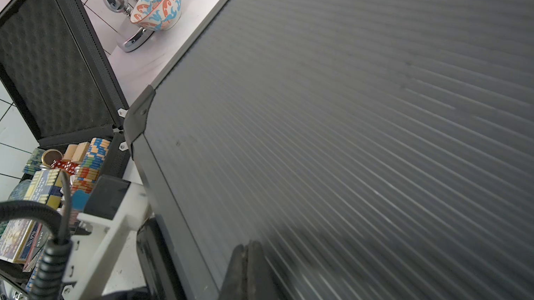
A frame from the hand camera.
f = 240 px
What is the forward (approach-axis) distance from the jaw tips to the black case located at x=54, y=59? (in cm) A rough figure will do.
That'd be 32 centimetres.
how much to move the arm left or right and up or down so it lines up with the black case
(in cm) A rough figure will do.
Slide 32 centimetres to the left and 1 centimetre up.
